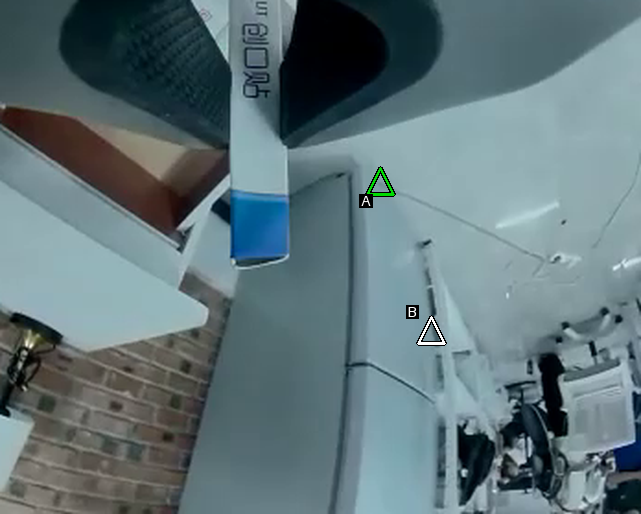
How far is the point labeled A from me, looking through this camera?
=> approximately 1.91 metres
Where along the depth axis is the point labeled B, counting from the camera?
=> approximately 1.77 metres
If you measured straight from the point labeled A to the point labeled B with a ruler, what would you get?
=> approximately 1.03 metres
